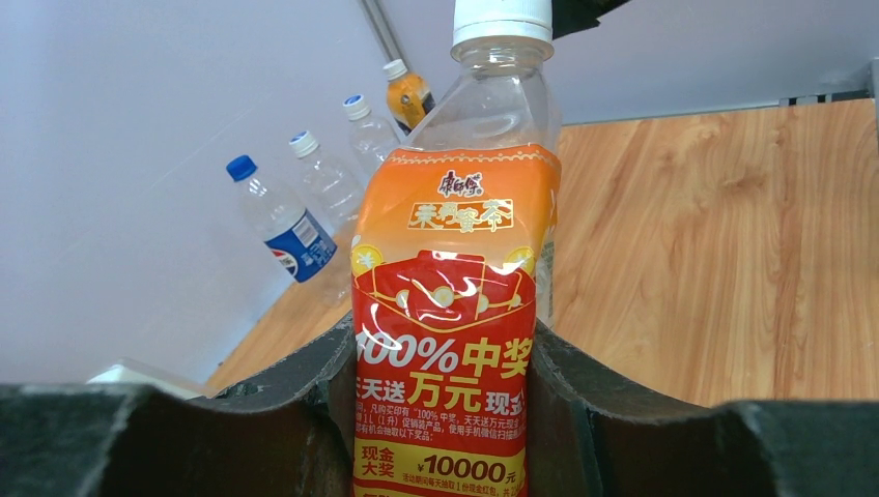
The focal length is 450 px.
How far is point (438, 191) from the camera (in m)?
0.104
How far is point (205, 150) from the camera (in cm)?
63.4
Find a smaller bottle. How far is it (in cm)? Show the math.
Pixel: (373, 139)
Endpoints: (349, 142), (389, 123)
Apparent size = √((389 − 349)² + (142 − 123)²) = 44 px
True size ≈ 6.1 cm
Depth = focal length × true size / apparent size = 450 × 6.1 / 44 = 62.4 cm
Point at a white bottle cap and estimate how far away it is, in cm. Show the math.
Pixel: (517, 21)
Endpoints: (454, 22), (551, 22)
Apparent size = 551 − 454 = 97 px
True size ≈ 2.8 cm
Depth = focal length × true size / apparent size = 450 × 2.8 / 97 = 13.0 cm
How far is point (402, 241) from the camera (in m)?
0.100
